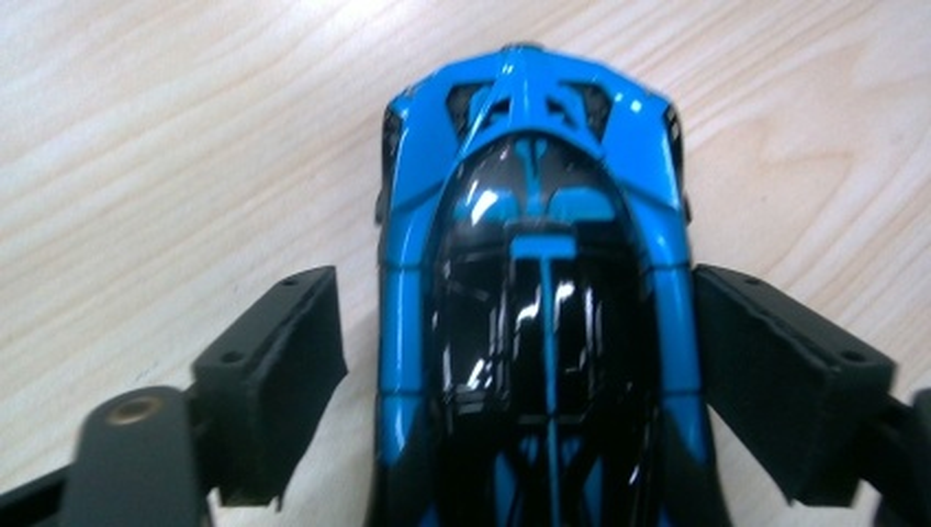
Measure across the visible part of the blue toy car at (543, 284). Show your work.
True span ≈ 5.5 cm
Edge pixels: (380, 284), (690, 284)
Span in pixels = 690 − 380 = 310 px
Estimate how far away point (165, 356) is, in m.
0.118
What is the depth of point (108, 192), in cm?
13.2
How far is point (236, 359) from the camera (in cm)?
6.5
